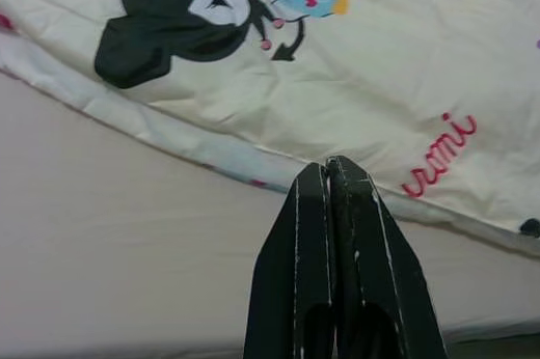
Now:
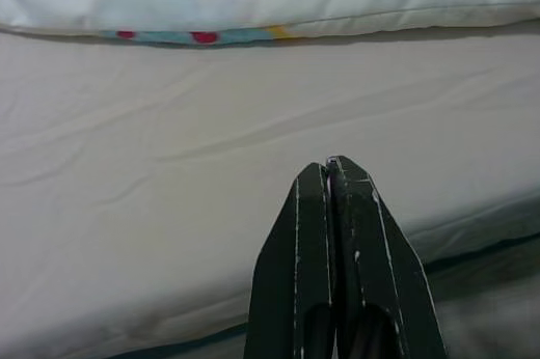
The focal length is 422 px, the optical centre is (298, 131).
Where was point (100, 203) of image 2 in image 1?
[167, 271]
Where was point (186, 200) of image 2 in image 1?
[219, 283]
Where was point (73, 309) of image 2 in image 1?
[135, 333]
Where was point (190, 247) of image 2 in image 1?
[215, 313]
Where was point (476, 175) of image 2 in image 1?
hidden
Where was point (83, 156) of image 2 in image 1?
[163, 237]
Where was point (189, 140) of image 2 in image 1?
[230, 245]
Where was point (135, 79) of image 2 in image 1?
[206, 195]
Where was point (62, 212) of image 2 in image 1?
[142, 270]
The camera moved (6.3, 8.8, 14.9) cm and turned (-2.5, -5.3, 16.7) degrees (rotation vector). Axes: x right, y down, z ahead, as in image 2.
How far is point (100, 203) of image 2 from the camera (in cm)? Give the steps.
In image 1: (167, 271)
Lens distortion: small
With the camera's turn undone = (167, 271) rotated by (2.5, 5.3, -16.7) degrees = (251, 274)
Shift in x = 251 - 100 = 151 px
Pixels from centre = 251 - 298 = -47 px
Depth = (focal length * move right - pixels from centre * move ahead) / shift = (422 * 6.3 - (-47) * 14.9) / 151 = (2658.6 - (-700.3)) / 151 = 3358.9 / 151 = 22.2 cm
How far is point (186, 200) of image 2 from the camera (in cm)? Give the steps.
In image 1: (219, 283)
Lens distortion: small
With the camera's turn undone = (219, 283) rotated by (2.5, 5.3, -16.7) degrees = (302, 272)
Shift in x = 302 - 186 = 116 px
Pixels from centre = 302 - 298 = 4 px
Depth = (focal length * move right - pixels from centre * move ahead) / shift = (422 * 6.3 - 4 * 14.9) / 116 = (2658.6 - 59.6) / 116 = 2599 / 116 = 22.4 cm
